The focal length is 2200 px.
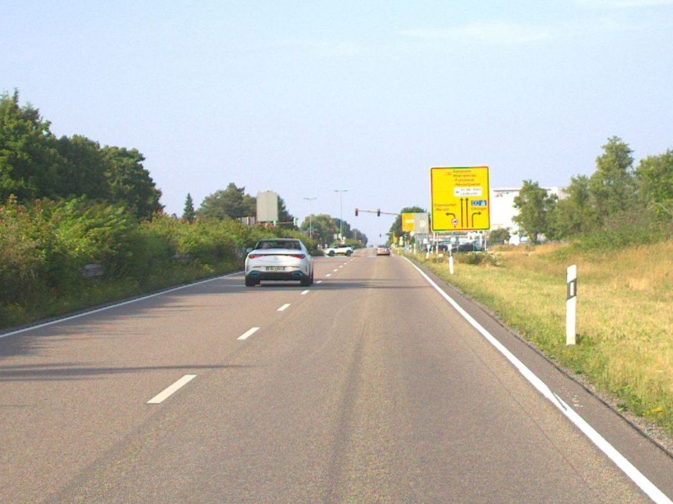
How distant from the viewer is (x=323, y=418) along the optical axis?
18.3 meters

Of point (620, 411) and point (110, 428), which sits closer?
point (110, 428)

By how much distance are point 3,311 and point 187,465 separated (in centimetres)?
2058

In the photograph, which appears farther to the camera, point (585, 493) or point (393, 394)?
point (393, 394)

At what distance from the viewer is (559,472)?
14.2 metres

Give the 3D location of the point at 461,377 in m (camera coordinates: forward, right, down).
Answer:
(23.30, 1.33, 1.33)

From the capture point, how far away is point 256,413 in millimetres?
18755

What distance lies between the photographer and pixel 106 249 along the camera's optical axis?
49.6 metres

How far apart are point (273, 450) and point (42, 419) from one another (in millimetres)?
3223

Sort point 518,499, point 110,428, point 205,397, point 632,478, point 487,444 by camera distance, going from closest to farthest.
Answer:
1. point 518,499
2. point 632,478
3. point 487,444
4. point 110,428
5. point 205,397

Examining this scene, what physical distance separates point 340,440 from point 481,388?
569cm

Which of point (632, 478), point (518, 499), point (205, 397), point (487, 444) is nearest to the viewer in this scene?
point (518, 499)

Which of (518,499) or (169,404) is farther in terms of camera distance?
(169,404)

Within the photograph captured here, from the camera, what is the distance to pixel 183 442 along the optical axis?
1613cm

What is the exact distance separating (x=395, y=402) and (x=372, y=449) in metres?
4.19

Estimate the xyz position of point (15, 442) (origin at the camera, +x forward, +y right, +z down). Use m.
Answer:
(16.15, -2.34, 1.38)

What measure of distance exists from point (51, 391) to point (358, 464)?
7181 millimetres

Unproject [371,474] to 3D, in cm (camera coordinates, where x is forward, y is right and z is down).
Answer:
(1412, 22, 142)

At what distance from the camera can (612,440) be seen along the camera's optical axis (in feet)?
53.6

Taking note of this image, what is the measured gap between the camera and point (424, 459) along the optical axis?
1489 centimetres

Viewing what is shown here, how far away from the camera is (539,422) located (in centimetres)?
1787

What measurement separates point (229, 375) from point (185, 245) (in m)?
44.8

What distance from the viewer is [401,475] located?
13.9m
